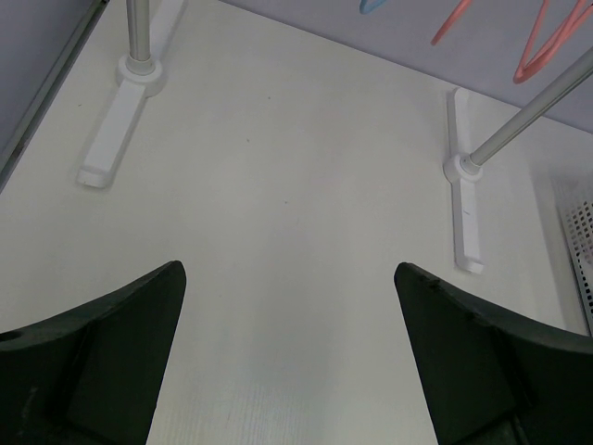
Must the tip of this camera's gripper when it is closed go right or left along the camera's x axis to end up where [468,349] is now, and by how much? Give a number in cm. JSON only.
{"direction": "right", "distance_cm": 4.5}

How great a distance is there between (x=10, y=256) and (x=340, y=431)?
38.7 cm

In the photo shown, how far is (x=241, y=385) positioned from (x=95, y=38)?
0.503 metres

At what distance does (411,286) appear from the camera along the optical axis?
0.133 meters

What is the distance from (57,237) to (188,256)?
136 mm

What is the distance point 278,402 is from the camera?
0.379 metres

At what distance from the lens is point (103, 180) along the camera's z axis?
400mm

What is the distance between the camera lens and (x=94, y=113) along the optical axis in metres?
0.455

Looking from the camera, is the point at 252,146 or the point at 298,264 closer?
the point at 298,264

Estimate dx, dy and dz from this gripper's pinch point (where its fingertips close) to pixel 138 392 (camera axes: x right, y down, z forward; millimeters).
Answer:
(-45, 30, -43)

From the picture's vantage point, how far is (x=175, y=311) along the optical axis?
13.8 centimetres

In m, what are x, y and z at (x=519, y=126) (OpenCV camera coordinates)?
(0.303, -0.136, 0.490)

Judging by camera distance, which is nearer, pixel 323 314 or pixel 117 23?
pixel 323 314

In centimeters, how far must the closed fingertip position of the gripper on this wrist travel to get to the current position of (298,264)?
30.3

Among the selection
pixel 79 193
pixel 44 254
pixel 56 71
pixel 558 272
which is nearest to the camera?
pixel 44 254

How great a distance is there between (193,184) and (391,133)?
0.339 m

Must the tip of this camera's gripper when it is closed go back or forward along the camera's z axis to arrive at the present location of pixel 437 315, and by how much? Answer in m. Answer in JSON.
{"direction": "back", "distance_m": 0.040}

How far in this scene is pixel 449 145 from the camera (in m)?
0.631

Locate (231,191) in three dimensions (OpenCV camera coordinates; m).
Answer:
(-0.086, -0.044, 0.466)

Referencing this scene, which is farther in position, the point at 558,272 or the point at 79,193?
the point at 558,272

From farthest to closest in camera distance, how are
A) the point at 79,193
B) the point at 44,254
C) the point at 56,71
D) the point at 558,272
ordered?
the point at 558,272, the point at 56,71, the point at 79,193, the point at 44,254

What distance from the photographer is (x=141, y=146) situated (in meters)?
0.454

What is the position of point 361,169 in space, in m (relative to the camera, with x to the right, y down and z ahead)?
(0.097, -0.086, 0.548)

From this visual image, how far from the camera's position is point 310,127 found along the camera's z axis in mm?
553

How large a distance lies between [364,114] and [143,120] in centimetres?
34.3

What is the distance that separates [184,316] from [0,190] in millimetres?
244

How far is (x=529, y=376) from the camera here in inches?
2.62
